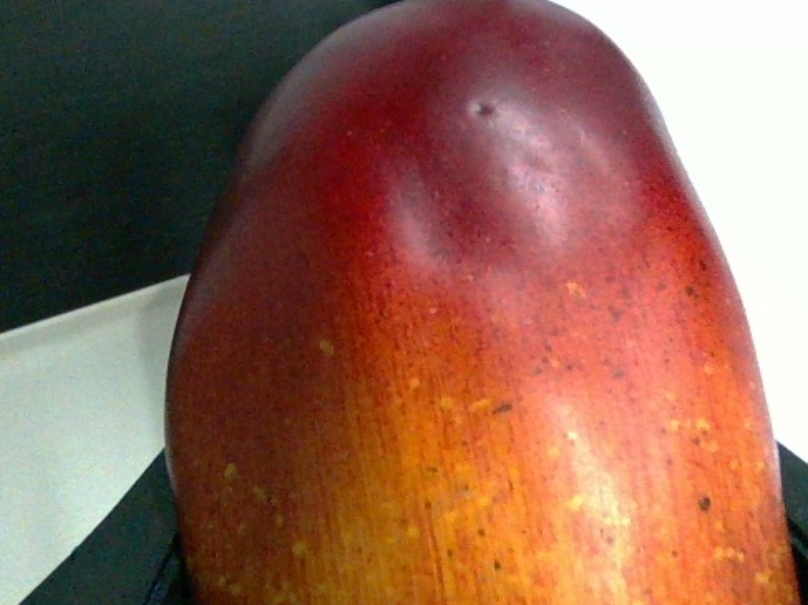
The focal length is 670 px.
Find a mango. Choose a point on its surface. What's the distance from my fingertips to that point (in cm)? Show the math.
Where the fingertips would meet: at (443, 372), depth ≈ 10.0 cm
Mango: at (488, 290), depth ≈ 6.3 cm
Forward = object depth − fingertip depth = 6.3 − 10.0 = -3.7 cm
Right of the fingertips ≈ 0.1 cm
Down from the fingertips ≈ -1.6 cm
Distance = √(forward² + right² + down²) = √((-3.7)² + 0.1² + (-1.6)²) = 4.0 cm
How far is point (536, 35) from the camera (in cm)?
7.8
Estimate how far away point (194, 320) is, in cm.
7.4
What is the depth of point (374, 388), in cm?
6.1
